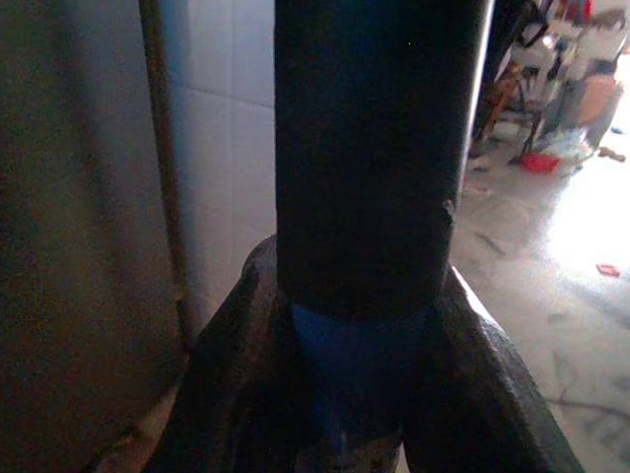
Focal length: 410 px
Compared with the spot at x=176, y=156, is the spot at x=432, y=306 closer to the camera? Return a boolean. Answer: True
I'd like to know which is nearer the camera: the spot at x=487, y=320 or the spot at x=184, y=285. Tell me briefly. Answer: Pretty sure it's the spot at x=487, y=320.
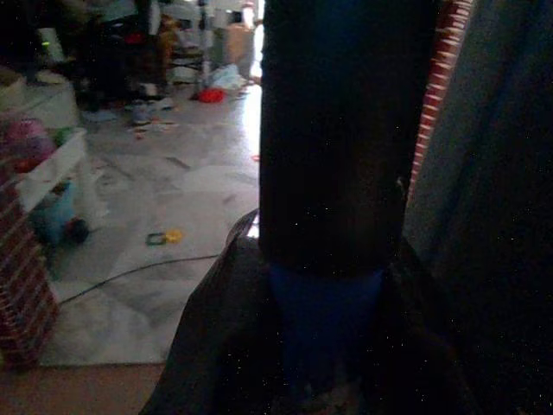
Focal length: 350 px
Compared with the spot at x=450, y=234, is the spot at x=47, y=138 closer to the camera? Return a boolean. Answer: False
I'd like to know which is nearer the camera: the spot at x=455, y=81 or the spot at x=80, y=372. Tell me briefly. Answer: Pretty sure it's the spot at x=455, y=81.
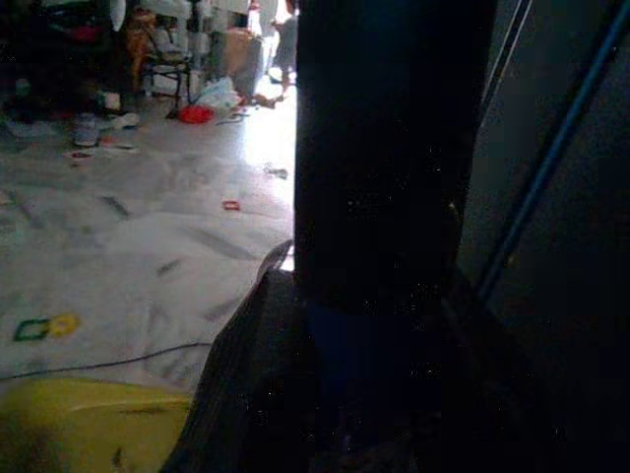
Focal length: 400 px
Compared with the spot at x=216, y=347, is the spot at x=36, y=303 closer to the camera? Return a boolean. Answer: False
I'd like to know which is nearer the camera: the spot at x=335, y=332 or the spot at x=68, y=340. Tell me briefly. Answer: Pretty sure it's the spot at x=335, y=332.
